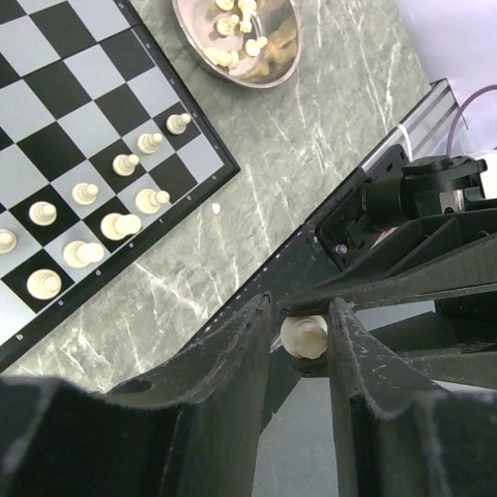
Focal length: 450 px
so is the steel bowl near x=261, y=71 more than 19cm from the fingertips in a straight line or what?
yes
The tiny cream pawn near x=148, y=140 stays put; if you carried the steel bowl near x=261, y=71 there, would you move it right or left across the image?
left
Which side of the white pawn near x=179, y=119 are the gripper jaws on in the image, right or left?
right
Camera-relative depth: does the steel bowl near x=261, y=71 move closer or farther to get to the black-and-white checkered board near x=29, y=85?
closer
What's the sideways direction that gets the gripper clear of the black-and-white checkered board near x=29, y=85?
right
